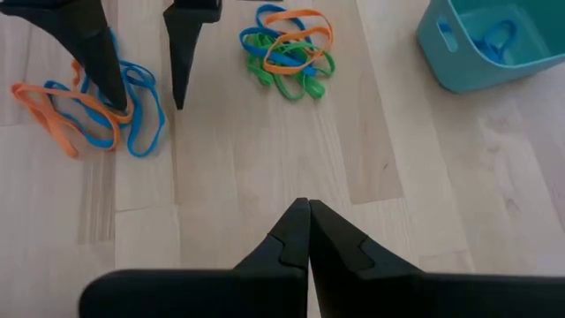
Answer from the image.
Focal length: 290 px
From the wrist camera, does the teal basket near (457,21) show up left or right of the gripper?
Looks like right.
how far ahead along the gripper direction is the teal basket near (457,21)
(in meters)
It's 0.155 meters.
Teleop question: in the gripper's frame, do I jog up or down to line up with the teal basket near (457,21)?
You'd move up.
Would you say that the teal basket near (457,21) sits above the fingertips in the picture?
Yes.
